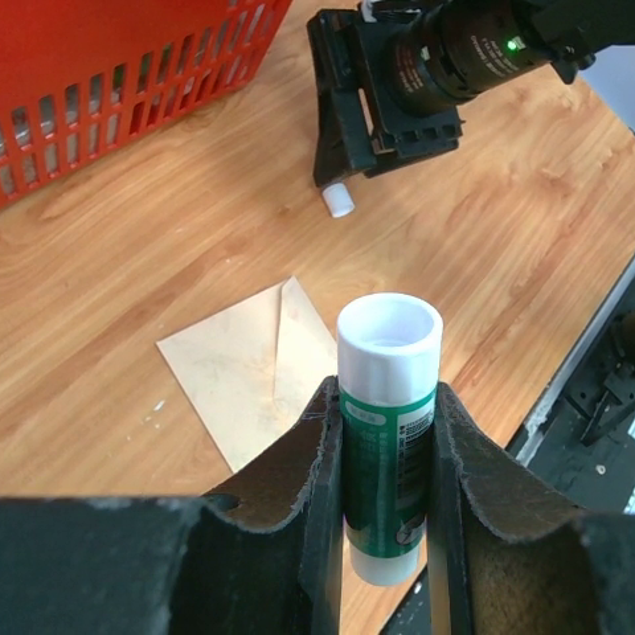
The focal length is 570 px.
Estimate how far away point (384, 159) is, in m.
0.403
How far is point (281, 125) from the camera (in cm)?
47.8
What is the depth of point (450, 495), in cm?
8.4
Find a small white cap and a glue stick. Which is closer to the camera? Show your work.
Small white cap: pixel (382, 572), depth ≈ 12.7 cm
Glue stick: pixel (390, 324), depth ≈ 10.6 cm
Depths: 10.6 < 12.7
Closer: glue stick
